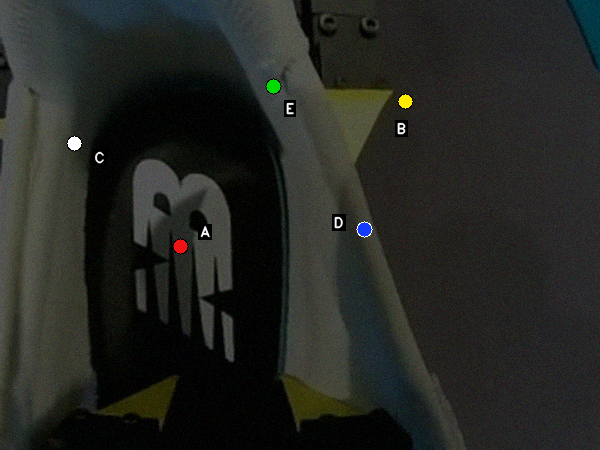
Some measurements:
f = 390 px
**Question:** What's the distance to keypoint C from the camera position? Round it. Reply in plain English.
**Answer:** The picture puts keypoint C at a depth of 3 in.

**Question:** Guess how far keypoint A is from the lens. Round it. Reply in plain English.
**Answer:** The depth of keypoint A is 4 in.

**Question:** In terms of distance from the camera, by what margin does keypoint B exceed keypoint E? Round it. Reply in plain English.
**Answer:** The extra depth of keypoint B over keypoint E is 4 in.

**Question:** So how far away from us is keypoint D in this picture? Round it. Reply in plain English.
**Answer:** Keypoint D lies at roughly 3 in from the camera.

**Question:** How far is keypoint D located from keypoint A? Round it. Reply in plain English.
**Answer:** The distance of keypoint D from keypoint A is about 2 in.

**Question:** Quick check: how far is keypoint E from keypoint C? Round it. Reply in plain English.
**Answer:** Between keypoint E and keypoint C, the distance is 2 in.

